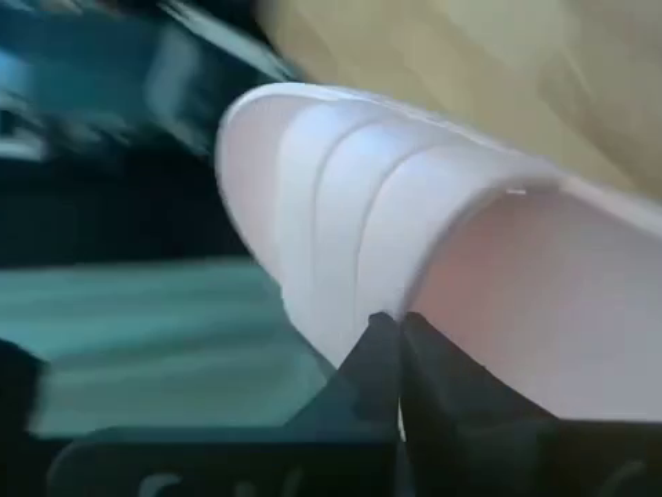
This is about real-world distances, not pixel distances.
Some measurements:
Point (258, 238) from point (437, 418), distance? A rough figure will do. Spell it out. Five inches
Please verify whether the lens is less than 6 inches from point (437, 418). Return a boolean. True
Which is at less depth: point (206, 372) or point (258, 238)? Point (258, 238)
